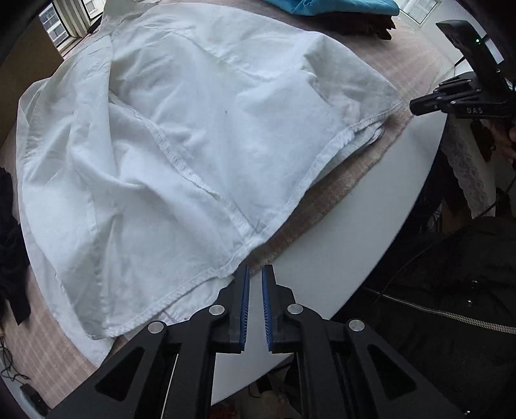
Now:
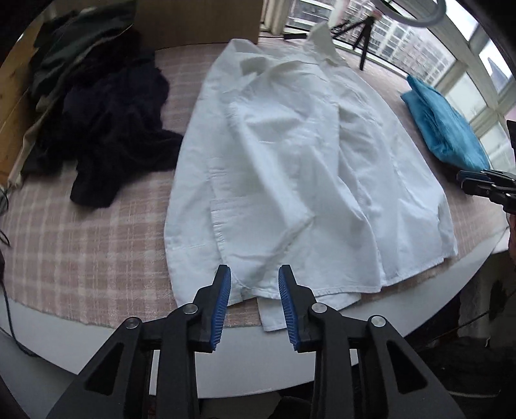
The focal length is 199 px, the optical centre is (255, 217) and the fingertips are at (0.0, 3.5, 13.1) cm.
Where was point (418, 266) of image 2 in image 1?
[306, 168]
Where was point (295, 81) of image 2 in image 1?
[67, 82]
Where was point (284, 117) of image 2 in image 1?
[58, 133]
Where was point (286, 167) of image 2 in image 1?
[75, 185]
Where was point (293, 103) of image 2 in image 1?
[69, 107]
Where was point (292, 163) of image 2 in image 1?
[76, 177]
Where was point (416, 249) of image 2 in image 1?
[289, 144]
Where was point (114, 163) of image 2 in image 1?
[8, 283]
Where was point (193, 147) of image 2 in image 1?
[26, 230]
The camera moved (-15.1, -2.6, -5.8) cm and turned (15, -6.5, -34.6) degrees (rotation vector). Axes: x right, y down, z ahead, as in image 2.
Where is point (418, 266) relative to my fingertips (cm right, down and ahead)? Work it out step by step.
In image 1: (306, 168)
Lens distortion: too large to triangulate
Depth by eye ≈ 18.2 cm
Right of the camera ≈ 20.6 cm
Down from the camera ≈ 6.2 cm
From the fingertips = (right, down, depth) - fingertips = (20.6, 6.2, 18.2) - (0.0, 3.5, 13.1) = (20.6, 2.7, 5.1) cm
Between the fingers? no
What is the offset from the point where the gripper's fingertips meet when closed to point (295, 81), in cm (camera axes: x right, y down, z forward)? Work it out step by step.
In image 1: (67, 82)
Lens distortion: too large to triangulate
Depth by eye ≈ 24.0 cm
Right of the camera ≈ 5.9 cm
Down from the camera ≈ -20.3 cm
From the fingertips = (right, down, depth) - fingertips = (5.9, -20.3, 24.0) - (0.0, 3.5, 13.1) = (5.9, -23.8, 10.9) cm
Between the fingers? no
